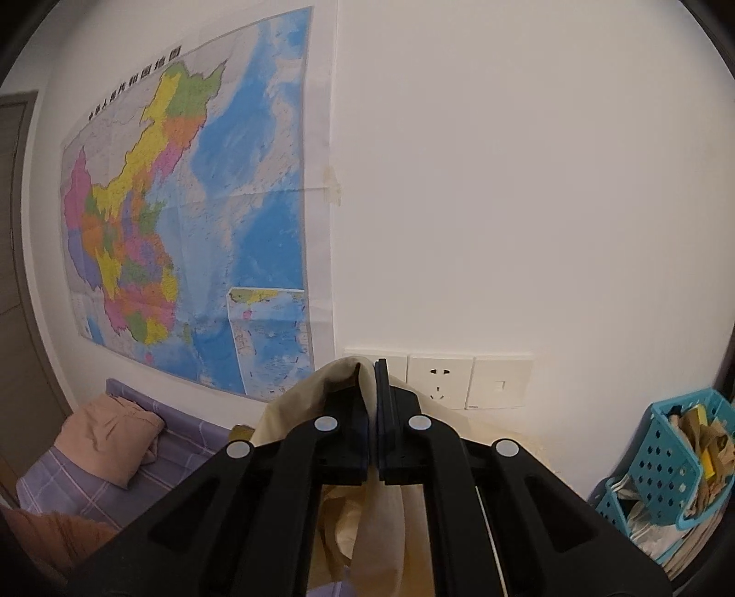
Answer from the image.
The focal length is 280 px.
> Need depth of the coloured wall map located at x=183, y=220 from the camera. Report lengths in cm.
Approx. 36.8 centimetres
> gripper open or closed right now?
closed on the cloth
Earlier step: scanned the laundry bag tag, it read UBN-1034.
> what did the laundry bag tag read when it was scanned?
UBN-1034
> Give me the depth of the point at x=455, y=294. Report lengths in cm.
Approx. 33.8 centimetres
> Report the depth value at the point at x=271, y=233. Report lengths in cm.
Approx. 35.4 centimetres
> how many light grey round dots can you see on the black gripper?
four
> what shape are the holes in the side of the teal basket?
The holes in the basket are small and roundish.
